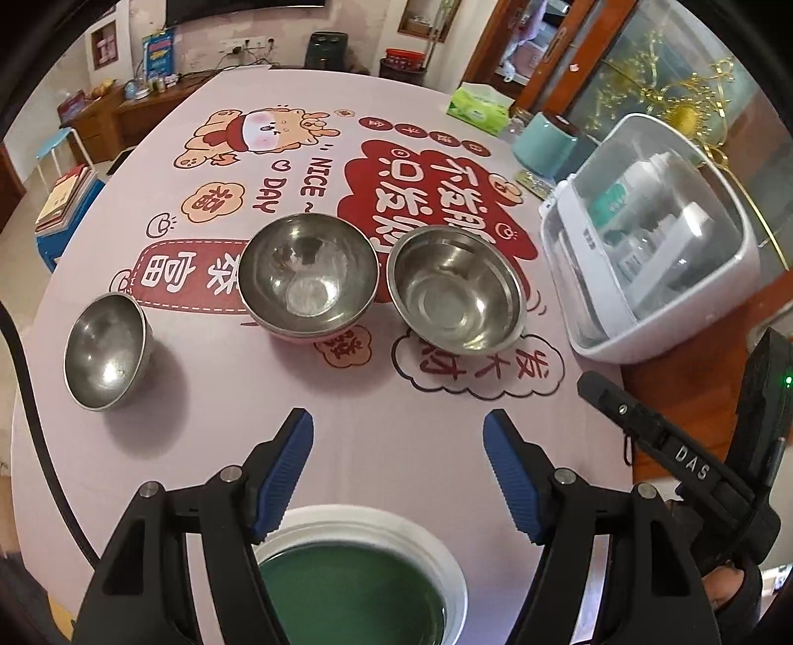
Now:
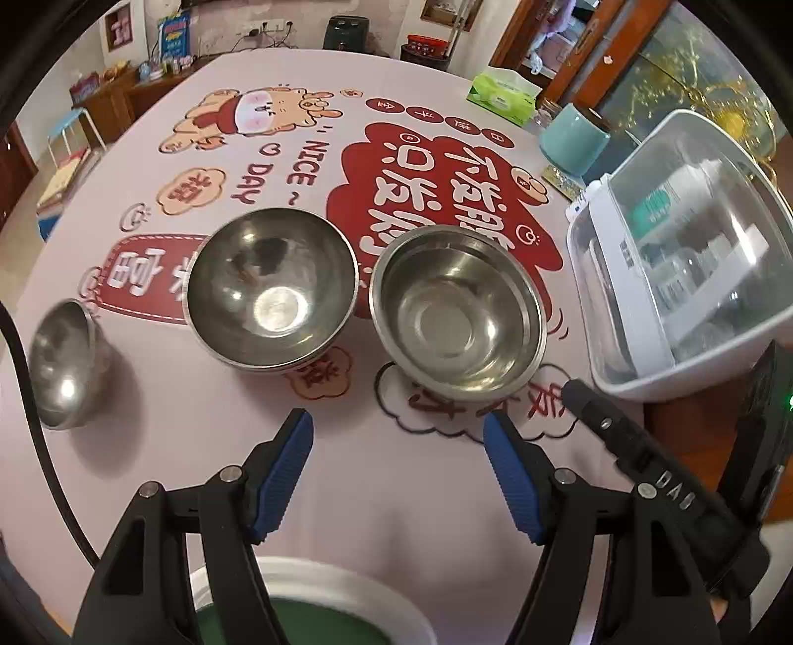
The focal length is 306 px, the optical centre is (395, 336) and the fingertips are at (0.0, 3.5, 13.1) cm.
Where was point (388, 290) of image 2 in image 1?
[398, 278]
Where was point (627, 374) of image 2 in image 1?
[599, 339]
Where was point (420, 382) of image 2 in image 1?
[432, 348]
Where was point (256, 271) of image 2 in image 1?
[294, 264]
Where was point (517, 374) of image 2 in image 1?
[504, 337]
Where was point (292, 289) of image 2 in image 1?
[322, 279]
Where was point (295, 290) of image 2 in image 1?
[325, 279]
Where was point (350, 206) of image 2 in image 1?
[357, 213]
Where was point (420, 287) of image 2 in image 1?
[421, 276]
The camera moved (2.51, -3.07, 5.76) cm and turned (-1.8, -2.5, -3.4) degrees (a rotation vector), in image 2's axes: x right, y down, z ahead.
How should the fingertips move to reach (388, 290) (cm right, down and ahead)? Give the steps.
Match in image 1: (398, 278)
Lens distortion: small
Corrected for the turn = (398, 278) rotated by (1.8, 2.5, 3.4) degrees = (415, 269)
Shift in x = 415 − 388 = 27 px
Pixels from centre = 415 − 395 = 20 px
Depth = (focal length × move right − pixels from centre × move ahead) / shift = (306 × 2.51 − 20 × 5.76) / 27 = (768.06 − 115.2) / 27 = 652.86 / 27 = 24.2 cm
Right of the camera = (x − centre x) × depth / focal length = (388 − 395) × 24.2 / 306 = -0.6 cm
Down from the camera = (y − centre y) × depth / focal length = (290 − 336) × 24.2 / 306 = -3.6 cm
From the fingertips = (right, down, depth) − fingertips = (-0.6, -3.6, 24.2) − (0.0, 3.5, 13.1) = (-0.6, -7.1, 11.1) cm
Between the fingers? no
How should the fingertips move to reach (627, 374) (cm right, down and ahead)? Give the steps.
Match in image 1: (599, 339)
Lens distortion: too large to triangulate
Depth ≈ 24.0 cm
Right of the camera ≈ 23.4 cm
Down from the camera ≈ 3.8 cm
From the fingertips = (right, down, depth) − fingertips = (23.4, 3.8, 24.0) − (0.0, 3.5, 13.1) = (23.4, 0.3, 10.9) cm
Between the fingers? no
